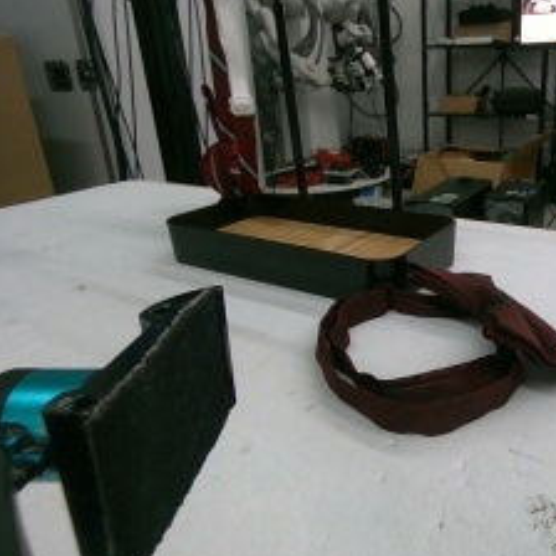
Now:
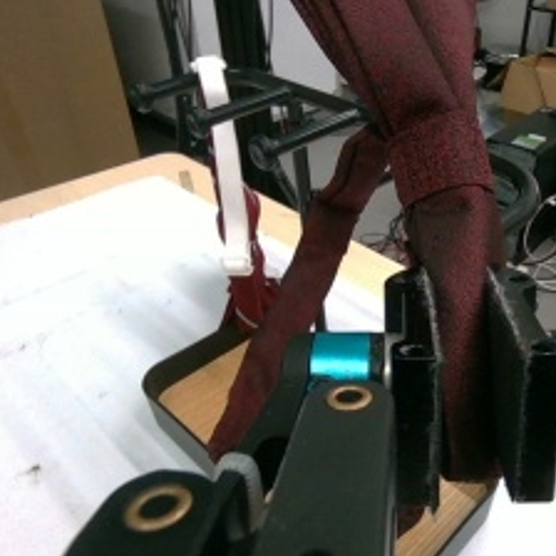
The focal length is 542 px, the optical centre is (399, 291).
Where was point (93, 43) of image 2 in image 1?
[28, 162]
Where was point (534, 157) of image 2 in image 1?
[451, 209]
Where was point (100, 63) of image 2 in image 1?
[36, 180]
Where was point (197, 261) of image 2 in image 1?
[183, 206]
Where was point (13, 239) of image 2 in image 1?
[11, 213]
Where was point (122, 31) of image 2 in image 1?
[55, 157]
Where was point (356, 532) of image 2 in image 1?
on the gripper
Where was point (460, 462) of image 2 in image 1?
on the gripper
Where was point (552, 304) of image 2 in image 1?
hidden
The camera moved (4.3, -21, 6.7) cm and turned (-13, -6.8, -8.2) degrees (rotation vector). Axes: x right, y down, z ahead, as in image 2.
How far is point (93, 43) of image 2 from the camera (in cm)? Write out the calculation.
In image 1: (28, 162)
Lens distortion: small
With the camera's turn undone = (28, 162) rotated by (13, 6.8, 8.2) degrees = (118, -13)
Parallax in y = -13 - 43 = -56 px
Pixels from centre = -13 - 291 = -304 px
Depth = (focal length · move down - pixels from centre · move ahead) / parallax = (542 · (-21) - (-304) · 6.7) / (-56) = (-11382 - (-2036.8)) / (-56) = -9345.2 / (-56) = 166.9 cm
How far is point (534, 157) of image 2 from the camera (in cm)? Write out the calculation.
In image 1: (451, 209)
Lens distortion: small
With the camera's turn undone = (451, 209) rotated by (13, 6.8, 8.2) degrees = (544, 88)
Parallax in y = 88 - 157 = -69 px
Pixels from centre = 88 - 291 = -203 px
Depth = (focal length · move down - pixels from centre · move ahead) / parallax = (542 · (-21) - (-203) · 6.7) / (-69) = (-11382 - (-1360.1)) / (-69) = -10021.9 / (-69) = 145.2 cm
